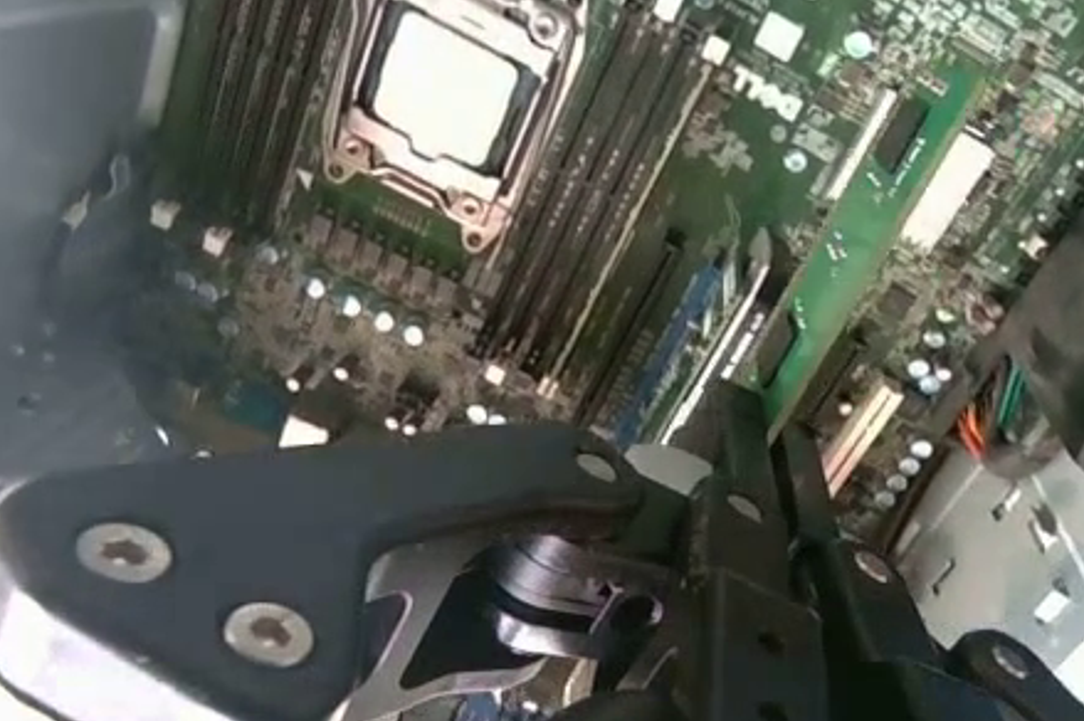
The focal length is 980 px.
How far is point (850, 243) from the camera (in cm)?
16.5
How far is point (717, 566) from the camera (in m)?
0.108
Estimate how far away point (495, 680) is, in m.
0.110
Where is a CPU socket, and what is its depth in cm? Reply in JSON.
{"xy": [455, 60], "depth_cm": 33.6}
